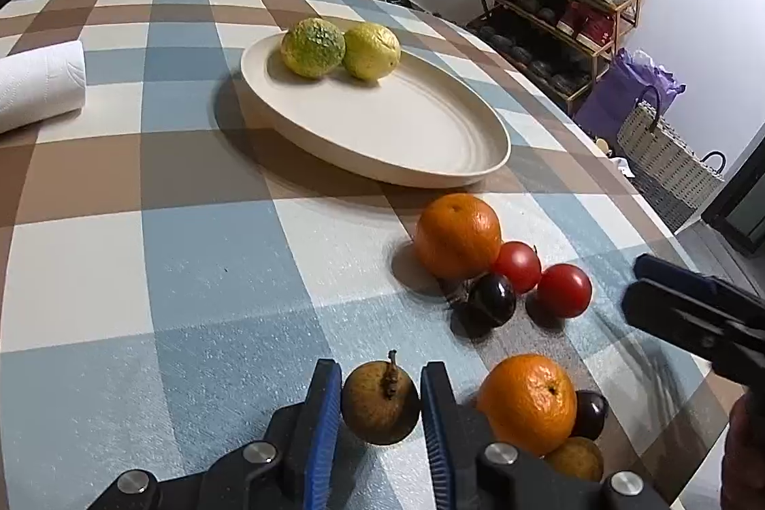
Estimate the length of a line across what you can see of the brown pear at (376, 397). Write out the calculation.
Physical size ≈ 2.7 cm
Endpoints: (360, 364), (399, 442)
Size in pixels = √((399 − 360)² + (442 − 364)²) = 87 px
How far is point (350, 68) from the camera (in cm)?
30.8
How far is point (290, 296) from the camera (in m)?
0.17
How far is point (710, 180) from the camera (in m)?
0.94
